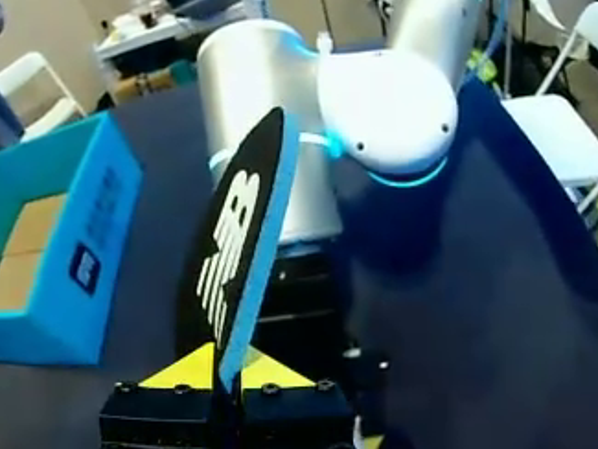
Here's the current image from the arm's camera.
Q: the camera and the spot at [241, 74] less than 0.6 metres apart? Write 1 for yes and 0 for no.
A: 1
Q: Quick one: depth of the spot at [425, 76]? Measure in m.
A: Estimated at 0.26 metres.
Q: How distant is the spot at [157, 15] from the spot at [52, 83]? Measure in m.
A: They're about 0.96 metres apart.
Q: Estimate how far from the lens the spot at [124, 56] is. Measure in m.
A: I'd estimate 1.50 metres.
